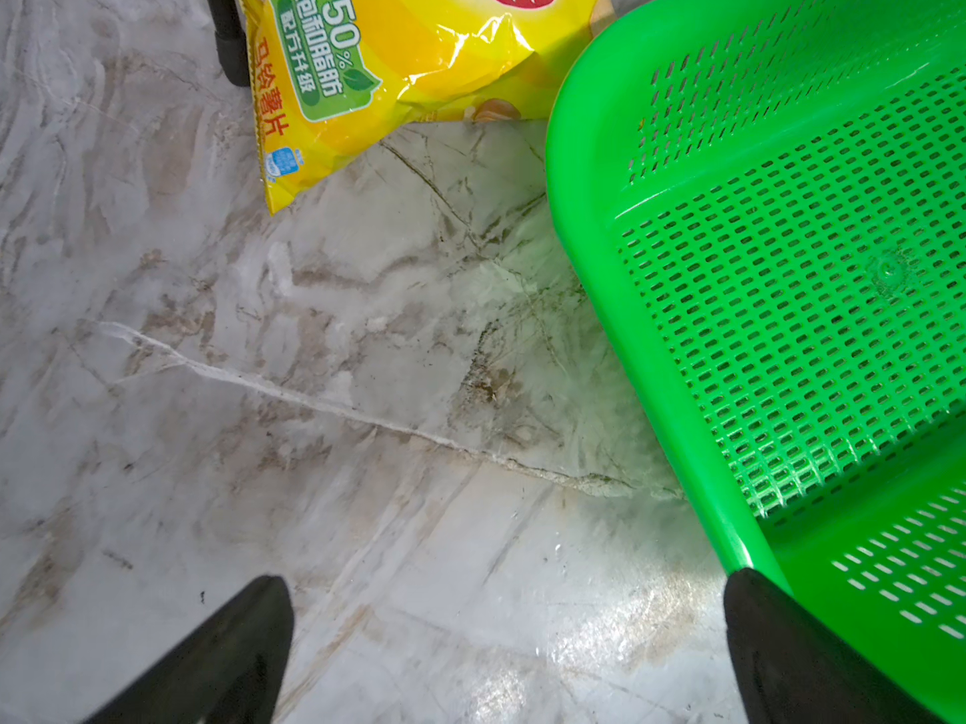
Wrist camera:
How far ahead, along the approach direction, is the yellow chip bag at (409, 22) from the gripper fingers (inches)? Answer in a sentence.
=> Counting only the direction the gripper points, the yellow chip bag at (409, 22) is ahead of the jaw tips by 6.2 in.
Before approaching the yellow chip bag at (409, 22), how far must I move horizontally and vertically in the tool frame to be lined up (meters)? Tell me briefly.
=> Shift 0.040 m left and 0.114 m up.
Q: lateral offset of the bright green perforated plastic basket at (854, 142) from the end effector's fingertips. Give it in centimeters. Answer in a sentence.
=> Lining my fingers up with the bright green perforated plastic basket at (854, 142) takes a sideways move of 20.4 cm right.
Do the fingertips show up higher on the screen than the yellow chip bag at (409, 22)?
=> No.
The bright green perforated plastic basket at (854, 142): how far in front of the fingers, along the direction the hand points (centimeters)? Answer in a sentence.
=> The remaining forward travel before the fingers are even with the bright green perforated plastic basket at (854, 142) is 22.1 cm.
